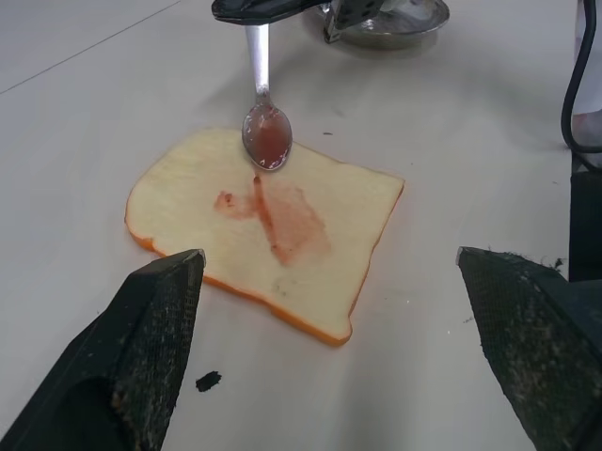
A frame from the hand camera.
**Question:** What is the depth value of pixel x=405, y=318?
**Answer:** 0.180 m

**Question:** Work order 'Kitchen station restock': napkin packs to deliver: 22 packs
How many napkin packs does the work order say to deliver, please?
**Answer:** 22 packs

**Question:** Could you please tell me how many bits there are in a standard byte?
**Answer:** Eight bits

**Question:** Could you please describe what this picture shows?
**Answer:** A spoon with red spread on it is held over a slice of bread that has some of the spread smeared on it, on a white table with a metal bowl behind.

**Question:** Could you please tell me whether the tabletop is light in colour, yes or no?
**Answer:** Yes, the tabletop is light in colour.

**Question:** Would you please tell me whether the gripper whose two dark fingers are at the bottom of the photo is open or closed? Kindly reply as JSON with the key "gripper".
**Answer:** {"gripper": "open"}

